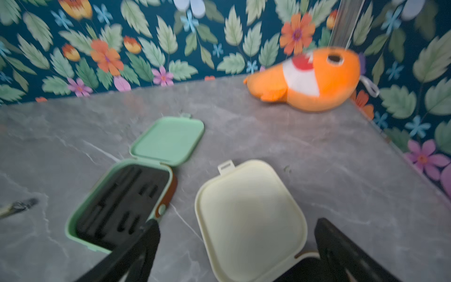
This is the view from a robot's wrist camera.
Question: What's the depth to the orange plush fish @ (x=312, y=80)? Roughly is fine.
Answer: 0.24 m

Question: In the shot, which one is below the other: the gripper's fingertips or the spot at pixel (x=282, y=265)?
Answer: the spot at pixel (x=282, y=265)

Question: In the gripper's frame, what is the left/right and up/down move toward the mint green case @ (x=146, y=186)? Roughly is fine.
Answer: left 0.12 m, down 0.07 m

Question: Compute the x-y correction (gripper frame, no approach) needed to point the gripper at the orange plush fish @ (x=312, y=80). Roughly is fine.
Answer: right 0.12 m, up 0.05 m

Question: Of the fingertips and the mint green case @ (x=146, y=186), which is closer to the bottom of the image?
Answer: the fingertips

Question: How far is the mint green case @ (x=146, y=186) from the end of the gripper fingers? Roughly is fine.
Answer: 0.17 m

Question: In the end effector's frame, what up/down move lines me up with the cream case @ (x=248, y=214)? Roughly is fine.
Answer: down 0.06 m

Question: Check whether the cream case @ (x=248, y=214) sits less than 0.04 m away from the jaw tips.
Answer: no

